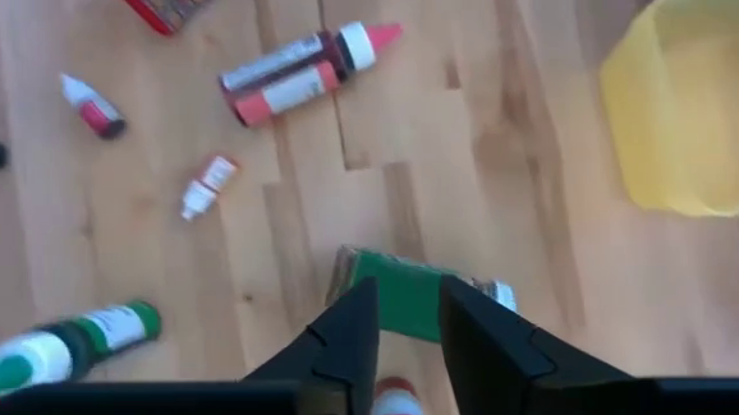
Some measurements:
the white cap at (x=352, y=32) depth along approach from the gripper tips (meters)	0.186
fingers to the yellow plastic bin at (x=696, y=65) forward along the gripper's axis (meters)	0.211
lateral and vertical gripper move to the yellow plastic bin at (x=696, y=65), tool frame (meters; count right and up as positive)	0.210, 0.061
